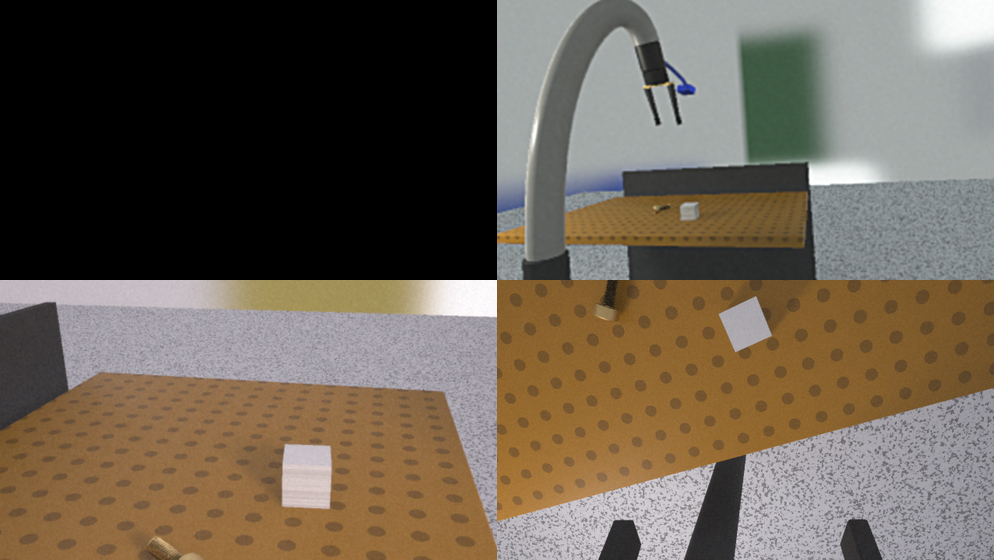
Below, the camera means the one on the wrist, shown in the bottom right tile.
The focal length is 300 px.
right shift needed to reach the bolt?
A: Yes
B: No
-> B
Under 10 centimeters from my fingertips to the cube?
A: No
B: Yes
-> A
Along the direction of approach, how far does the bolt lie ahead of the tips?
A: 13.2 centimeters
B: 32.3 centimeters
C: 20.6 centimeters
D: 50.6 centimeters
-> B
